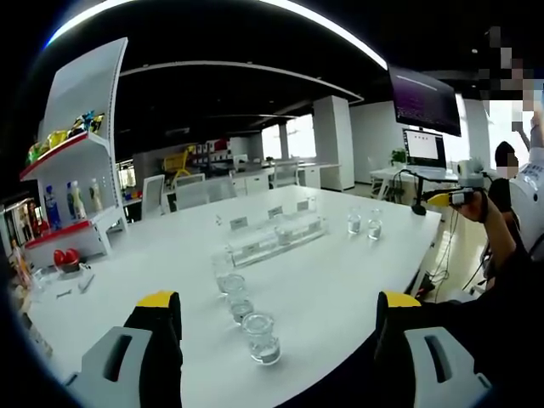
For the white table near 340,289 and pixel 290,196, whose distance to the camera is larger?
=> pixel 290,196
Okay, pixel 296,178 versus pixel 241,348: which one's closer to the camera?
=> pixel 241,348
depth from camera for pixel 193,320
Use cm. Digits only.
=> 26.7
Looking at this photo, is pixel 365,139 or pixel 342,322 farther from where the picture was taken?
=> pixel 365,139
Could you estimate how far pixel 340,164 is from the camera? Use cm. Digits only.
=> 426.9
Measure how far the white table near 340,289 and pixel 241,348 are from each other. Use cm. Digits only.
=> 22.7
